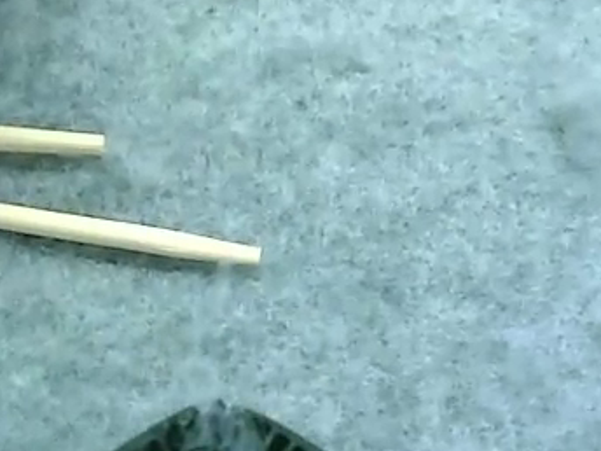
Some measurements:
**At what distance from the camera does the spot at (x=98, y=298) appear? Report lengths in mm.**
165 mm

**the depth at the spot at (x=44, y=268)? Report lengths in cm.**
16.7 cm

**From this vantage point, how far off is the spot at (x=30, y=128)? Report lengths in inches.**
7.1 in

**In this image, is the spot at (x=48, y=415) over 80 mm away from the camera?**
yes

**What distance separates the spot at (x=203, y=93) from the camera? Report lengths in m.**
0.189 m

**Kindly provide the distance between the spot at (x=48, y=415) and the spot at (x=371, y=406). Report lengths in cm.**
6.6 cm

